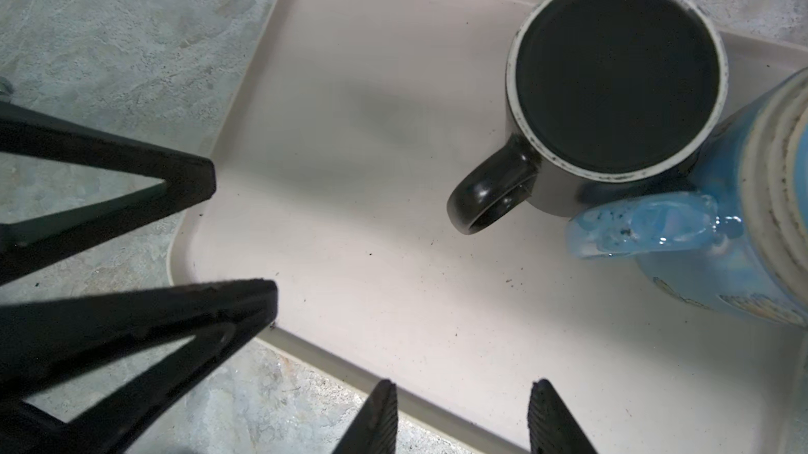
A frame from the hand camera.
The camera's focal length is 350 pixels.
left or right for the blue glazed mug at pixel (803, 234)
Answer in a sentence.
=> To bring the tool in line with the blue glazed mug at pixel (803, 234), nudge it right.
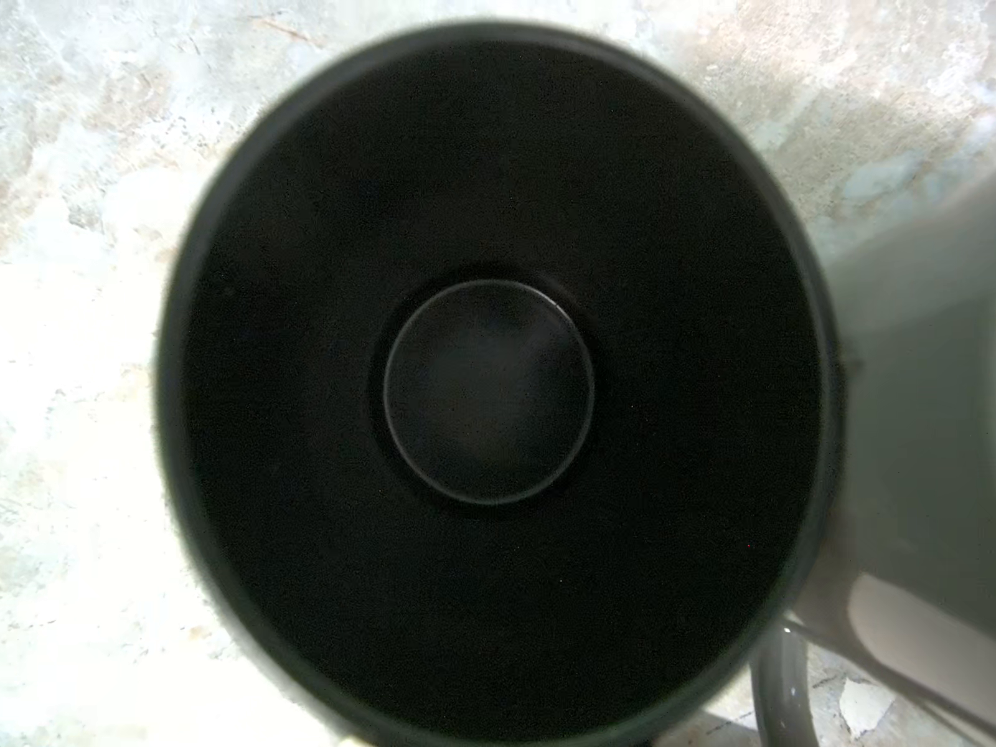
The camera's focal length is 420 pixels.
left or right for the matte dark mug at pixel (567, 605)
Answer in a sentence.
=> To bring the tool in line with the matte dark mug at pixel (567, 605), nudge it right.
